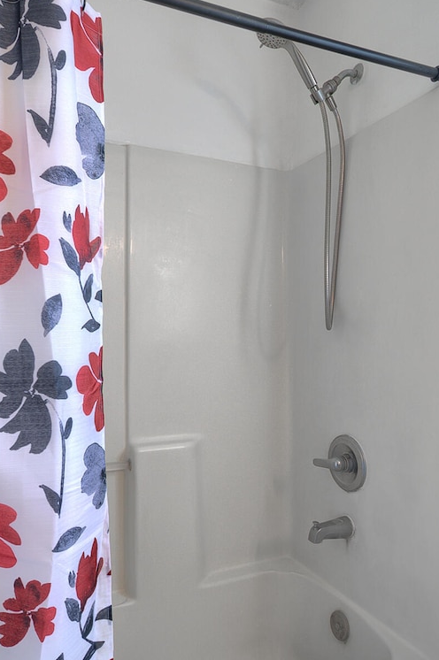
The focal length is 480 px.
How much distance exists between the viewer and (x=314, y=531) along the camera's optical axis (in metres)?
1.34

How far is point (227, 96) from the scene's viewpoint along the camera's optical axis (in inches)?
65.8

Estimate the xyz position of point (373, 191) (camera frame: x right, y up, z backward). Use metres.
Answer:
(0.43, 0.39, -1.34)

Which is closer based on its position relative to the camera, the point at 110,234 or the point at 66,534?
the point at 66,534

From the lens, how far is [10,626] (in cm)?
74

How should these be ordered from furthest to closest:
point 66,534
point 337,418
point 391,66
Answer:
point 337,418, point 391,66, point 66,534

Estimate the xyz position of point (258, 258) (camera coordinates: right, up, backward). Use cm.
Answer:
(14, 26, -172)

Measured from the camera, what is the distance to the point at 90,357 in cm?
83

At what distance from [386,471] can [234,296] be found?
2.41ft

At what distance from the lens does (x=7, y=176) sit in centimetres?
77

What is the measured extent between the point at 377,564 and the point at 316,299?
2.62 ft

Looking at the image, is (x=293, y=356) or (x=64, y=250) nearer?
(x=64, y=250)

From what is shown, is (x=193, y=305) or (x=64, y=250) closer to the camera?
(x=64, y=250)

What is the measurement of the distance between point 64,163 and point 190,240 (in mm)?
851

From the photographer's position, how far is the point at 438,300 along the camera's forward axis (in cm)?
114

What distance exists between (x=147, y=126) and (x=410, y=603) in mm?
1546

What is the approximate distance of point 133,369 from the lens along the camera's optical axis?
1.52 m

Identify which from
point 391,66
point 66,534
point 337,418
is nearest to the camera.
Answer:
point 66,534

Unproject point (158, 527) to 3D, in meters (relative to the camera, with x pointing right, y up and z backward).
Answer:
(-0.19, -0.61, -1.52)

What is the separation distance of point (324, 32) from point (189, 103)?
51 cm

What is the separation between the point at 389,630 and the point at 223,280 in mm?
1110

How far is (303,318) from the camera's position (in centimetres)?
168

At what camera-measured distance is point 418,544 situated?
1.18 meters
